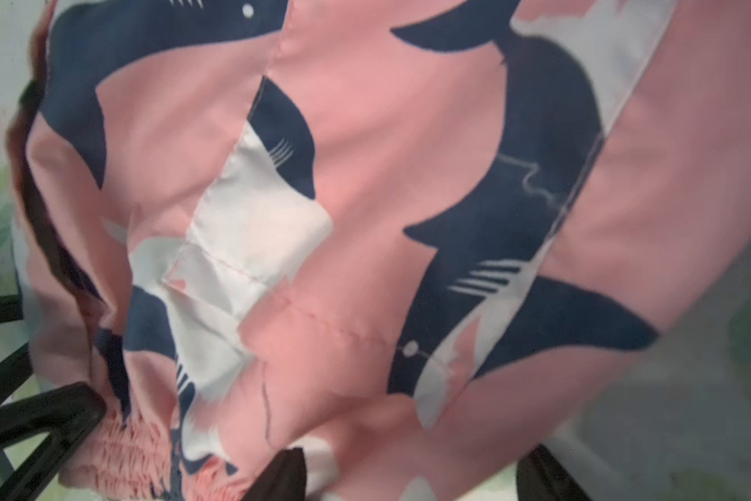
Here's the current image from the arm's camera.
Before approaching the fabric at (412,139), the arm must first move 0.00 meters right and 0.06 meters up.
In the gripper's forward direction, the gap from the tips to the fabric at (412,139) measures 0.04 meters.
